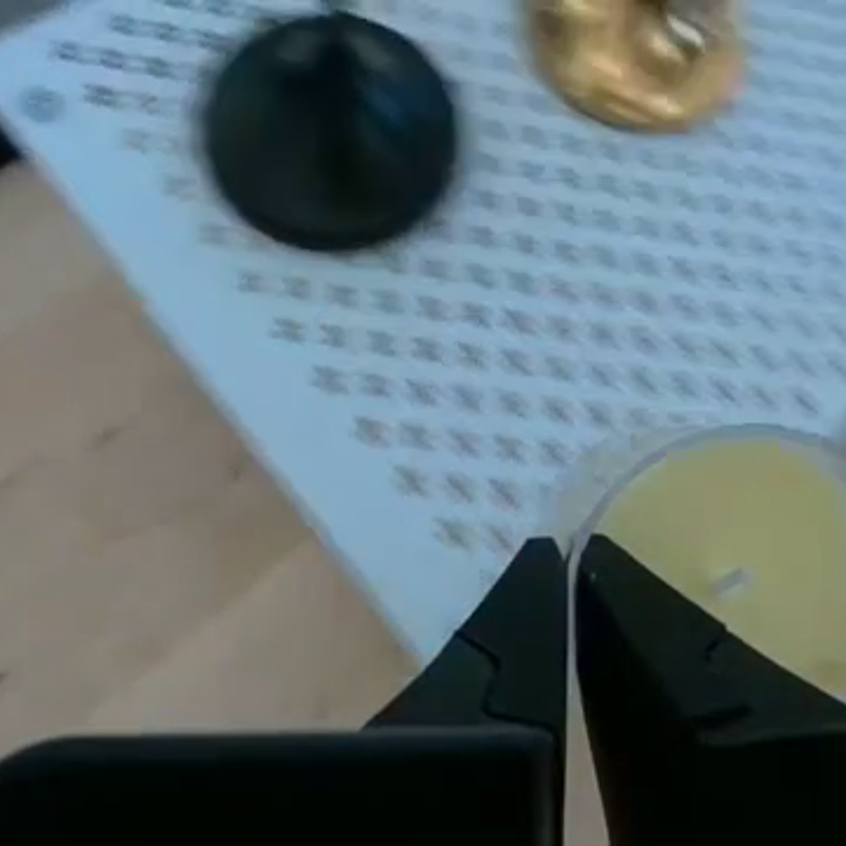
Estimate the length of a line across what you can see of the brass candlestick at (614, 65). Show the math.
Real span ≈ 6.2 cm
Edges: (536, 65), (743, 65)
Span in the image = 743 - 536 = 207 px
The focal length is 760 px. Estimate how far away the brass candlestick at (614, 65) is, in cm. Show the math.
Distance from the camera = focal length × real span / span in the image = 760 × 6.2 / 207 = 22.8 cm
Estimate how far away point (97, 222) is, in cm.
18.5
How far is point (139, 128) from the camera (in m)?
0.192
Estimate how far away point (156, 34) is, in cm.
19.9
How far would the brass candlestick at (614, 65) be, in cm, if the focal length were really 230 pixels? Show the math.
Distance from the camera = focal length × real span / span in the image = 230 × 6.2 / 207 = 6.9 cm
